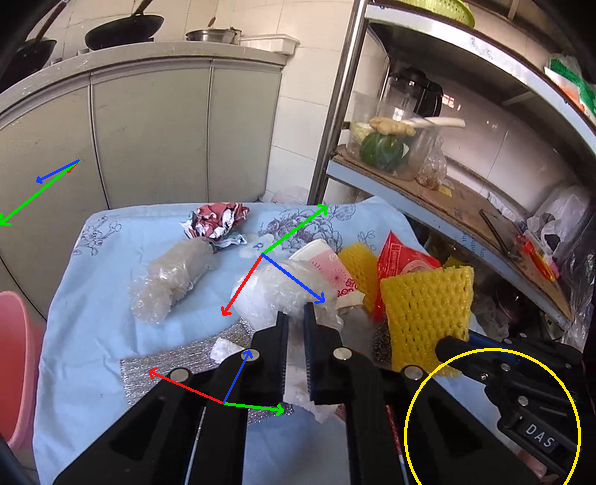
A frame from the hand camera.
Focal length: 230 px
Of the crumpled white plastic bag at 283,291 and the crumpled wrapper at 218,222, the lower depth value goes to the crumpled white plastic bag.
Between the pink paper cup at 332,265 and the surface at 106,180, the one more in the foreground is the pink paper cup at 332,265.
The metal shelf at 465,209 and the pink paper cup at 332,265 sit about 43.1 cm from each other.
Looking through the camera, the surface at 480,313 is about 52.3 cm away.
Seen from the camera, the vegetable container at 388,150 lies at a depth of 42.3 cm.
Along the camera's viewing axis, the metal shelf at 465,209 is 42.5 cm out.
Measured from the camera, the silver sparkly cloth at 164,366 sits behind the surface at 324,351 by 6.8 cm.
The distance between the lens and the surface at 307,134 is 90.3 cm.
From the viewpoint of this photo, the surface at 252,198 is 114.0 cm away.
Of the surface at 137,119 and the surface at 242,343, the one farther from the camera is the surface at 137,119.
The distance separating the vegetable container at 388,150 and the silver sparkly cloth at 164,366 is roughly 51.2 cm.
